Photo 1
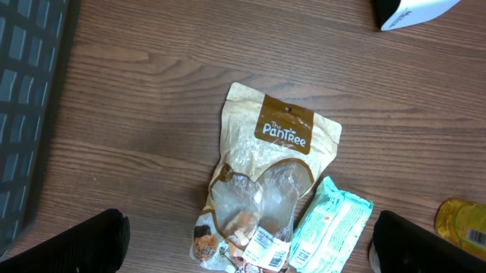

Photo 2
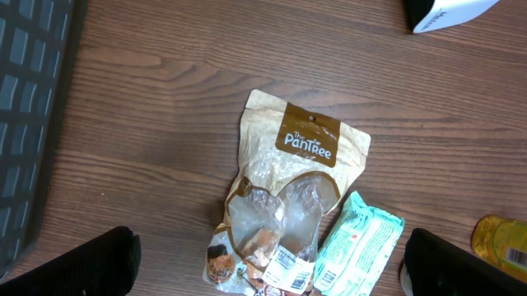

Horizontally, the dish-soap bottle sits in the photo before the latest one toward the right.
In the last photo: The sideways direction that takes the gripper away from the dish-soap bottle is left.
